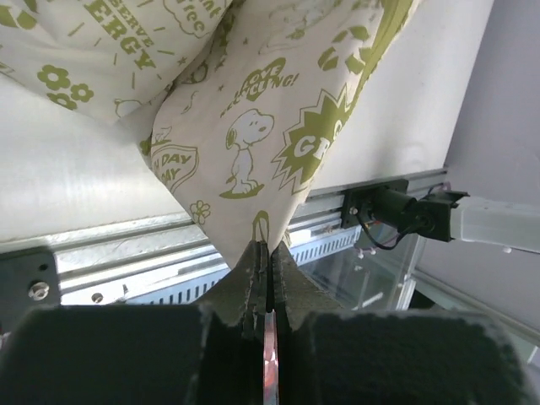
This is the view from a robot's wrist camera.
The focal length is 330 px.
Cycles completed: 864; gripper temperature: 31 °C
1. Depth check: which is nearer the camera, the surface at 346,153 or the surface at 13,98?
The surface at 13,98.
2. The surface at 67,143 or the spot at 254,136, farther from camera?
The surface at 67,143.
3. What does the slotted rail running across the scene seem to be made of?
It seems to be made of metal, probably aluminium.
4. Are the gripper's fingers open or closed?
Closed, or nearly so
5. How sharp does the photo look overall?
It looks a little soft and grainy rather than crisp.
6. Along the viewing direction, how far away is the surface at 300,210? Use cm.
48cm.
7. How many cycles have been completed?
864 cycles have been completed.
